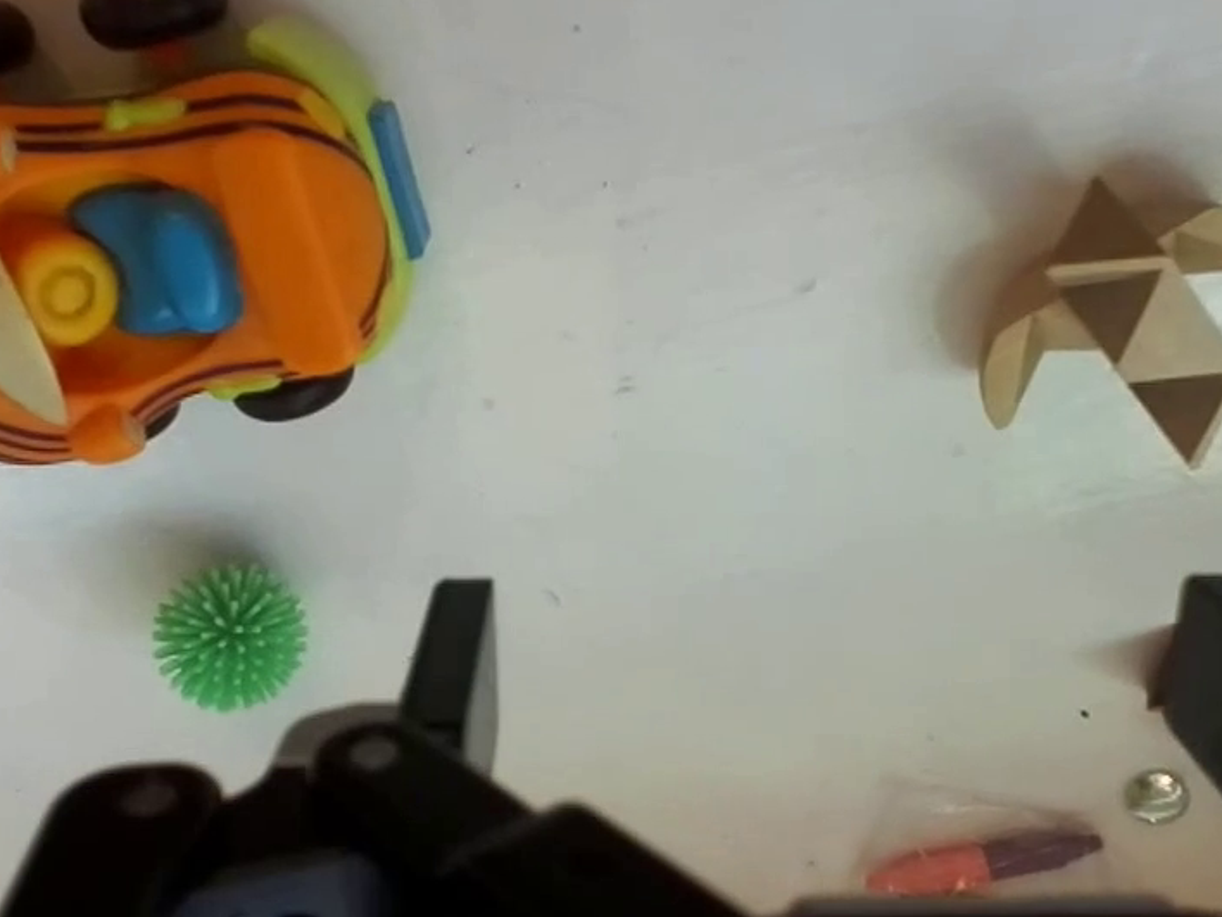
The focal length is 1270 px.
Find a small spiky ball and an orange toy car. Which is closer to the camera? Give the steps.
Small spiky ball: at (230, 639), depth ≈ 32.3 cm
Orange toy car: at (128, 263), depth ≈ 25.3 cm
Depths: 25.3 < 32.3
Closer to the camera: orange toy car
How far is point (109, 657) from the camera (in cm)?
35.6
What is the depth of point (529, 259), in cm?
30.3
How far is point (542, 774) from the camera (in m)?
0.38
